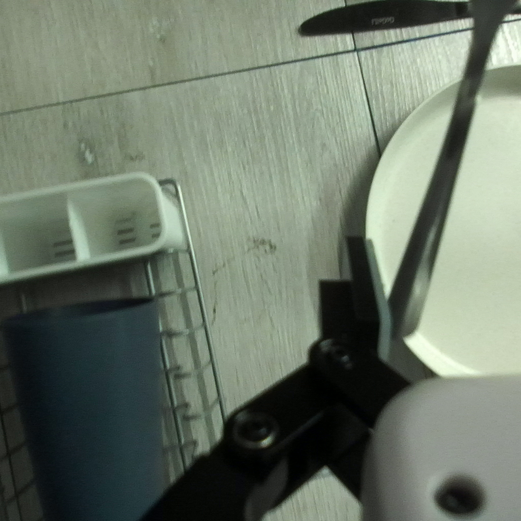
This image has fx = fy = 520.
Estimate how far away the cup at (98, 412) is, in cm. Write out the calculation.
Actual size ≈ 7.8 cm
Edges: (21, 419), (161, 408)
Apparent size = √((161 − 21)² + (419 − 408)²) = 140 px
Distance = focal length × actual size / apparent size = 520 × 7.8 / 140 = 29.0 cm
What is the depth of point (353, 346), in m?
0.107
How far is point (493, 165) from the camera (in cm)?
40.5
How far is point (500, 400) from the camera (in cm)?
7.7
